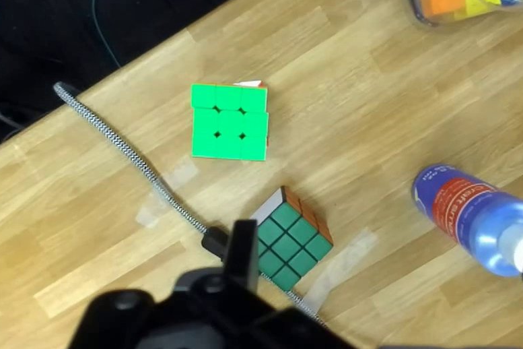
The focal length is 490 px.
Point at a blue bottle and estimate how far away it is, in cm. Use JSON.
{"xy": [472, 217], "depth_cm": 32.7}
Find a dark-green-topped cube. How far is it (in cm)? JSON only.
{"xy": [290, 242], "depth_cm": 38.7}
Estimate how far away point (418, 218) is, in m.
0.45
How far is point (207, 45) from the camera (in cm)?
40.7
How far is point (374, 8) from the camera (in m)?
0.41
